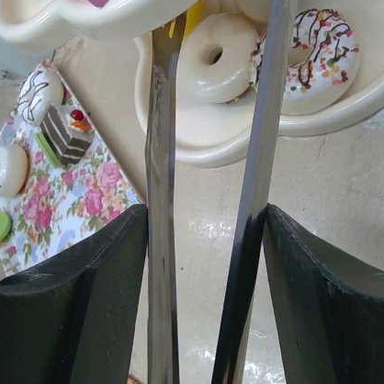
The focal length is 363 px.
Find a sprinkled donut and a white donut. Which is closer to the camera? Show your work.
Sprinkled donut: pixel (324, 48), depth ≈ 21.1 cm
White donut: pixel (218, 58), depth ≈ 27.9 cm
Comparison: 21.1 < 27.9
Closer: sprinkled donut
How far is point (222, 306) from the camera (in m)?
0.27
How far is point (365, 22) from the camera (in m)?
0.23
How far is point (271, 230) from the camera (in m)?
0.13
